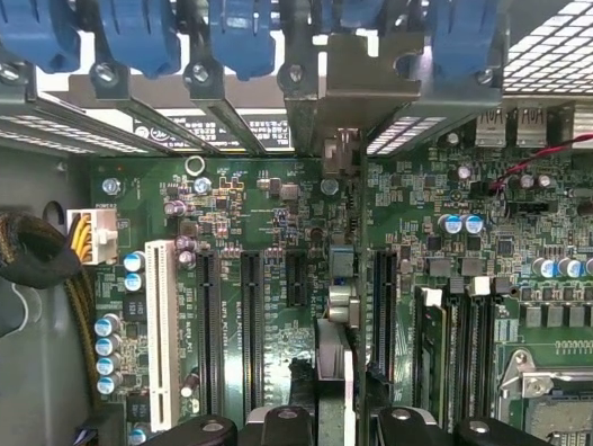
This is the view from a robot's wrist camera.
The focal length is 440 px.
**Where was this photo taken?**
Inside an open computer case.

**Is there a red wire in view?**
Yes, at the right.

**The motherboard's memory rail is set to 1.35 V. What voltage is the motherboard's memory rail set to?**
The memory rail is set to 1.35 V.

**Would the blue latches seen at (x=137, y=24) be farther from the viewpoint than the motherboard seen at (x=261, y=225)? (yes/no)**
no

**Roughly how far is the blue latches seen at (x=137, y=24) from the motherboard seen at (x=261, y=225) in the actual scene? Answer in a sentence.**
My estimate is 13.1 cm.

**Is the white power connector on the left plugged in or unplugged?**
Plugged in.

